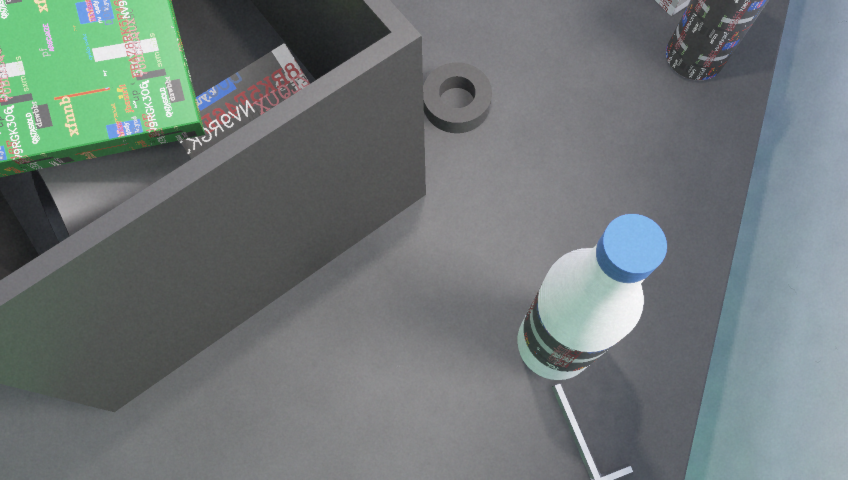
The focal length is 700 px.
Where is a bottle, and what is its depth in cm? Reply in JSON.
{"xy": [590, 299], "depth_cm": 38.0}
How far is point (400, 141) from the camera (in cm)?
47.8
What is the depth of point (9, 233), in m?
0.543
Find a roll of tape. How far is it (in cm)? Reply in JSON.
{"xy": [461, 80], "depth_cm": 61.6}
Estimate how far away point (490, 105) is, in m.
0.617
